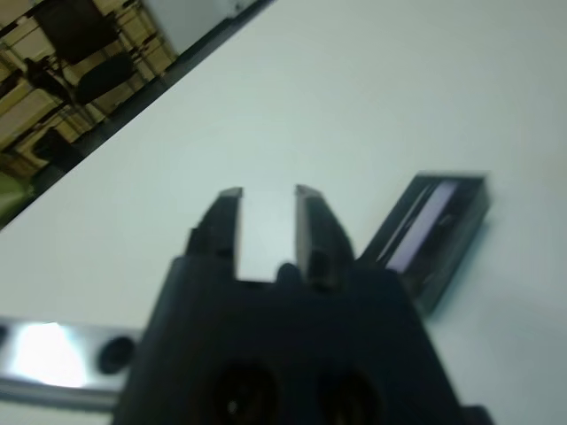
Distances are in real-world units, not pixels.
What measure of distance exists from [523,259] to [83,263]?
48.8 cm

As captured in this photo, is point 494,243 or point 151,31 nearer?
point 494,243

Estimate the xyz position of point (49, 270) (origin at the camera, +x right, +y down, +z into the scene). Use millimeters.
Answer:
(-325, 83, 379)

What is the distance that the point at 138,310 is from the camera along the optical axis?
29.3cm

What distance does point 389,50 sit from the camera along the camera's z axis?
1.297 ft

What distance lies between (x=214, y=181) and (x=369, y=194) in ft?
0.68

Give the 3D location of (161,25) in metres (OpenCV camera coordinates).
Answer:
(-1.066, -1.857, 2.539)

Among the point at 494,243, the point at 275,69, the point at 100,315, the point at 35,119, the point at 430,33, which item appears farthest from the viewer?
the point at 35,119

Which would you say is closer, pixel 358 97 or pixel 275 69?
pixel 358 97

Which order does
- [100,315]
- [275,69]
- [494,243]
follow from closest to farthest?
[494,243], [100,315], [275,69]

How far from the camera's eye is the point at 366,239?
253 mm

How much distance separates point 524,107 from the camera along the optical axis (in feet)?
0.88

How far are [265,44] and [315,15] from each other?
12.0cm

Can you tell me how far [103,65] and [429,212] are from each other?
9.461 ft

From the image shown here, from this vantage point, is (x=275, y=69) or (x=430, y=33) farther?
(x=275, y=69)

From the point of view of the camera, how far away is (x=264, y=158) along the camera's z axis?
1.189 ft

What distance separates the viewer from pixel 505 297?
0.19 m

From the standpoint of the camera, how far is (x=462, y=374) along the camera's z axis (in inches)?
6.95

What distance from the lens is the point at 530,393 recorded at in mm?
159

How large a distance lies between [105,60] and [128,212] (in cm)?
268.8

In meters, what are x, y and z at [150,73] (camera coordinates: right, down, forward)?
(-1.226, -1.433, 2.654)

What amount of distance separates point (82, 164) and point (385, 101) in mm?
563

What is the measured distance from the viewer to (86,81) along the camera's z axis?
7.109 ft
